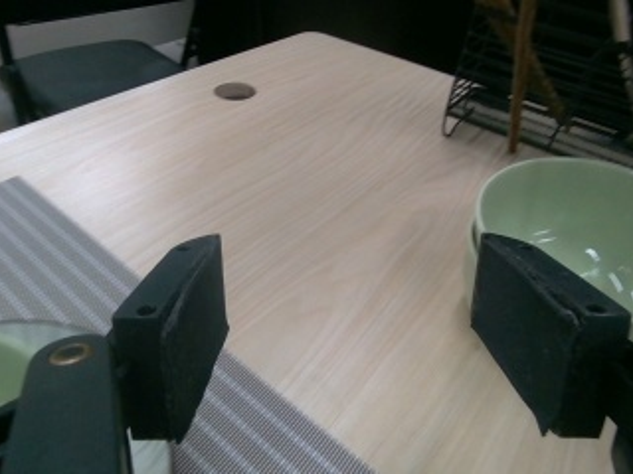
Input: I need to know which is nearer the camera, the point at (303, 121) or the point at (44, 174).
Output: It looks like the point at (44, 174) is nearer.
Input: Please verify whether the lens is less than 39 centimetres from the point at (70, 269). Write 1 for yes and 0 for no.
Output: 1
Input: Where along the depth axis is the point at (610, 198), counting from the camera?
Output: The camera is 26.7 centimetres from the point at (610, 198).
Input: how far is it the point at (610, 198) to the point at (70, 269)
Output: Roughly 35.3 centimetres in a straight line.
